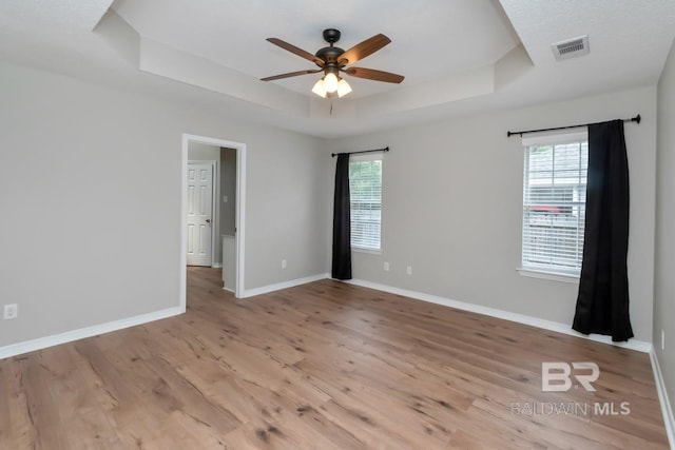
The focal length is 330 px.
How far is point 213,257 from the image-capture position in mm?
6723

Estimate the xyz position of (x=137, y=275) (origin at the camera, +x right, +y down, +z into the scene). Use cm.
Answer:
(-217, 55, 356)

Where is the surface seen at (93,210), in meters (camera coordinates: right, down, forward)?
(-2.40, -0.14, 3.22)

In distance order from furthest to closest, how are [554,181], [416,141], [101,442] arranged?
[416,141], [554,181], [101,442]

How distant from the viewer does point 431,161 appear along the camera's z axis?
14.7 feet

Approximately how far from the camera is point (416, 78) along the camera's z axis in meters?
3.60

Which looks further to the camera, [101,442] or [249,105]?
[249,105]

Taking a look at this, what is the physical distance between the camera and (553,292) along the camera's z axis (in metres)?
3.55

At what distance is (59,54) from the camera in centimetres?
254

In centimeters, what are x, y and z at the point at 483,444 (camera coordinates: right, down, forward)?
(82, 123, 183)

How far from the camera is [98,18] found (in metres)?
2.07

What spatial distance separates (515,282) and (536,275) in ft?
0.80

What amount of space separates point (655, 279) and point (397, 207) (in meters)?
2.86

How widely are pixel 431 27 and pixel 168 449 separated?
10.9ft

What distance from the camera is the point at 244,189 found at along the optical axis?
14.9 ft

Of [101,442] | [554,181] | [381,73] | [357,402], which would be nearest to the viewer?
[101,442]

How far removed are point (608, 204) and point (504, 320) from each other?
1.60 metres

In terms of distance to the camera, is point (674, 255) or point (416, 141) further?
point (416, 141)

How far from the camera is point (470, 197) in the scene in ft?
13.6

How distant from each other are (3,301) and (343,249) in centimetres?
398

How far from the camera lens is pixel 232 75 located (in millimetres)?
3436

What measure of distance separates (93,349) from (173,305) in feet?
3.18

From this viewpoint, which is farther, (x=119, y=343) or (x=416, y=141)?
(x=416, y=141)
